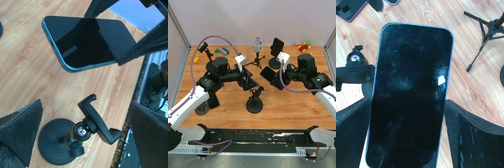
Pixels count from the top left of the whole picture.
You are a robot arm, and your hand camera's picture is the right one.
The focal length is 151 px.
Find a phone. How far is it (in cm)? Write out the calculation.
Pixel: (411, 80)
Edge pixels: (373, 93), (444, 102)
Apparent span = √((444 - 373)² + (102 - 93)²) = 72 px
Real span ≈ 6.7 cm
Depth = focal length · real span / apparent span = 151 · 6.7 / 72 = 14.1 cm
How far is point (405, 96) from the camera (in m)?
0.140
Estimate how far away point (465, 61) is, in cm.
43.4
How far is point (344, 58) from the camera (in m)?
0.443
